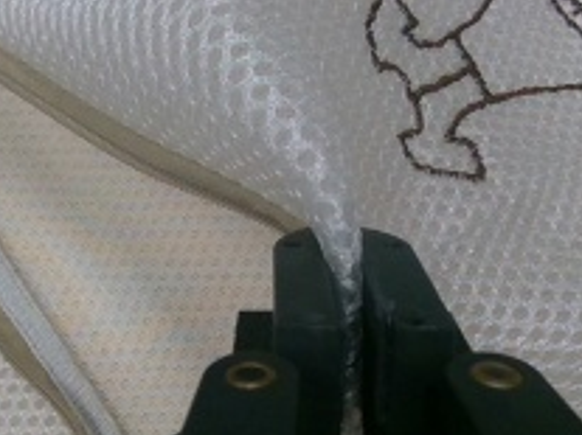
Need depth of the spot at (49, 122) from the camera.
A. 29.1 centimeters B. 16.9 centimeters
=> B
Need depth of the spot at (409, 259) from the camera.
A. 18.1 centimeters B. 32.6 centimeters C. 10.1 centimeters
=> C
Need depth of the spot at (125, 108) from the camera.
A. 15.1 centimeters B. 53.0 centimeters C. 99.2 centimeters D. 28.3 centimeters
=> A
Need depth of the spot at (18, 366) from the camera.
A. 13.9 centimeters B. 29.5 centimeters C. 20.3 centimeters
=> A
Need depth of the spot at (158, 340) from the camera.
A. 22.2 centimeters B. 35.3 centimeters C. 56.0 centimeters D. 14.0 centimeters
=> D
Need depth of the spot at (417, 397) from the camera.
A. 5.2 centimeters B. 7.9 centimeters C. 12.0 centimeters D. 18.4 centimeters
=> B
